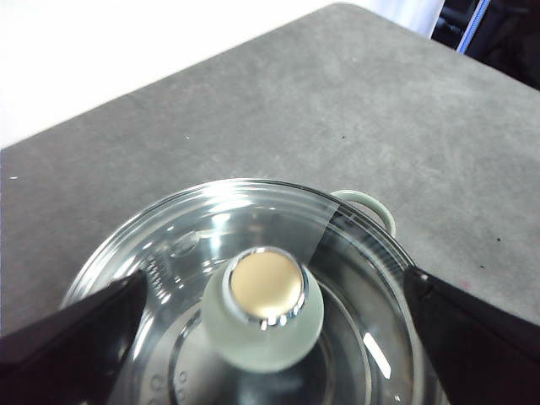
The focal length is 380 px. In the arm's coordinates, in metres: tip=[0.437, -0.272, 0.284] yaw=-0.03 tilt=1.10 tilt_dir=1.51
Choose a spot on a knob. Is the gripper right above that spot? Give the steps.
Knob: at (264, 305)
Where the gripper would land: (267, 372)
Error right in the picture ≈ -0.003 m
Error up in the picture ≈ 0.024 m
Picture right, in the arm's axes = (cos(yaw), sin(yaw)) = (cos(-0.03), sin(-0.03)) = (1.000, -0.030)
Picture up, in the arm's axes = (-sin(yaw), cos(yaw)) = (0.030, 1.000)
Move = error right × picture right + error up × picture up = -0.003 × (1.000, -0.030) + 0.024 × (0.030, 1.000) = (-0.002, 0.024) m
Goal = tip + move = (0.437, -0.272) + (-0.002, 0.024) = (0.435, -0.248) m
Distance to move = √((-0.002)² + 0.024²) = 0.024 m
Lined up (within 0.02 m)? 0.024 ≥ 0.02, so no
